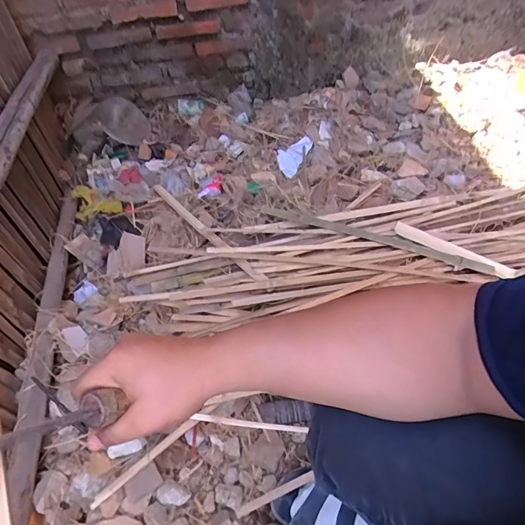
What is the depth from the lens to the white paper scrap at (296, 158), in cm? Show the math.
Edge pixels: (306, 135), (283, 174)
Physical span across the line of sight ≈ 14.2 cm
Apparent span = √((306 - 283)² + (174 - 135)²) = 45 px
Focal length ≈ 400 px
Depth = focal length × physical span / apparent span = 400 × 14.2 / 45 = 126.2 cm
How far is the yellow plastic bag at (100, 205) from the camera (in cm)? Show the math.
Edge pixels: (78, 210), (123, 210)
Physical span across the line of sight ≈ 13.2 cm
Apparent span = 123 - 78 = 45 px
Depth = focal length × physical span / apparent span = 400 × 13.2 / 45 = 117.3 cm
